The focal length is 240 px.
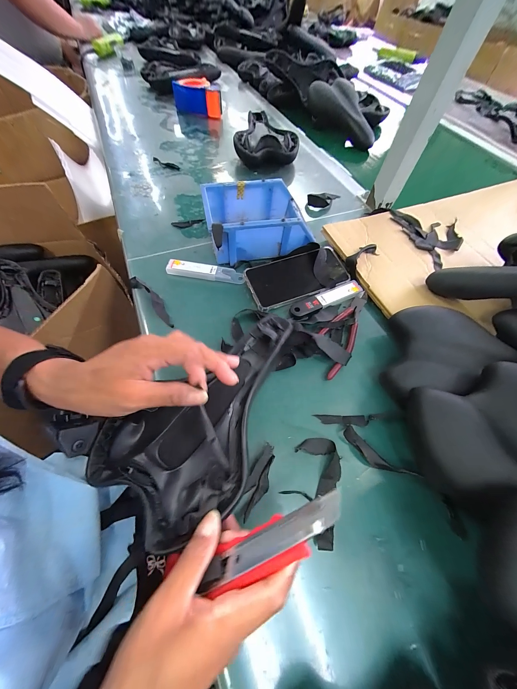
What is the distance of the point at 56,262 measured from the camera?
708mm

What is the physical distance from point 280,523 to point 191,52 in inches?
56.23

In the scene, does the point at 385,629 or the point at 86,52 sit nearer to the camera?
the point at 385,629

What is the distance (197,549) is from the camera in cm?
17.9

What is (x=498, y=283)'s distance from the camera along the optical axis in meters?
0.32

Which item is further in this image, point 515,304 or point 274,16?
point 274,16

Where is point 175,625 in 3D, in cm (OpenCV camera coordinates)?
(-5.2, 17.4, 14.8)

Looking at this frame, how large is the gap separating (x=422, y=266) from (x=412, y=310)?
154 millimetres

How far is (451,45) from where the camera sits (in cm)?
31.5

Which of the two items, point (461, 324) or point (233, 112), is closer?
point (461, 324)

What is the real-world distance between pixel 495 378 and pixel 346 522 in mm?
213

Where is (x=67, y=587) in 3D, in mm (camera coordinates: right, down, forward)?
(-196, 249, 245)

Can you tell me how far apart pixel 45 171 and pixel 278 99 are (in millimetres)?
799

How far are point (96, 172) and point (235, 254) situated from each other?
0.80 metres

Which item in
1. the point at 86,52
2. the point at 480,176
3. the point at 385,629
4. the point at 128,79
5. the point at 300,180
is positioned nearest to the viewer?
the point at 385,629

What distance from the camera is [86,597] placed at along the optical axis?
26.0 cm

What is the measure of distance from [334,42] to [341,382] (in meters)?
1.64

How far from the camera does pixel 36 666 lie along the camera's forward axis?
0.572ft

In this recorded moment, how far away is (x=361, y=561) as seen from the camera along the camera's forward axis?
23.4 cm

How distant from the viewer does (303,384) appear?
31.8cm

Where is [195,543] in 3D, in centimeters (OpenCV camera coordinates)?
(-4.8, 15.2, 18.3)

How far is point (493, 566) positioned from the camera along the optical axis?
157mm

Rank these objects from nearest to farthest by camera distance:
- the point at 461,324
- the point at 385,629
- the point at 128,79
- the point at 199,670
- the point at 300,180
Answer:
the point at 199,670 → the point at 385,629 → the point at 461,324 → the point at 300,180 → the point at 128,79
